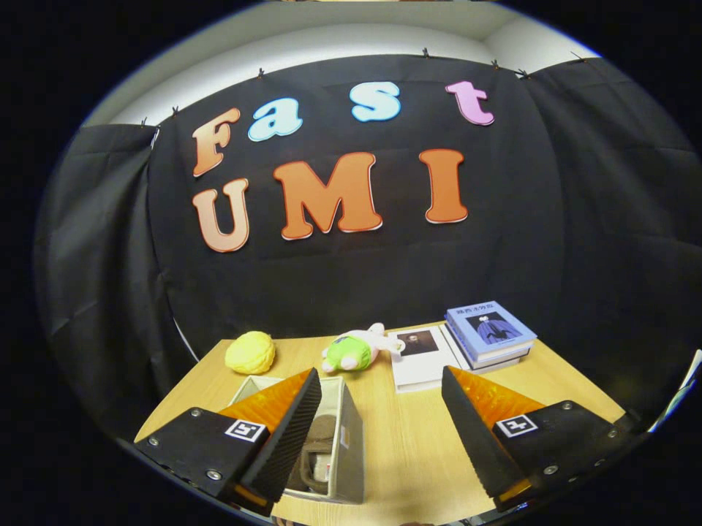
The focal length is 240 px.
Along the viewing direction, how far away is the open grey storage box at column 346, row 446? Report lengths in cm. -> ~23.3 centimeters
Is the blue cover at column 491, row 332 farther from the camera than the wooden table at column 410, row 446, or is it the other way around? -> the blue cover
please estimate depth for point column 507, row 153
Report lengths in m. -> ~0.675 meters
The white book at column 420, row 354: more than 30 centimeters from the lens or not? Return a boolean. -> true
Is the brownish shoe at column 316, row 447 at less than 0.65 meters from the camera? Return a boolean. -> true
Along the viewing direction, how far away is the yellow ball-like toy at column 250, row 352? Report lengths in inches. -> ~23.1 inches
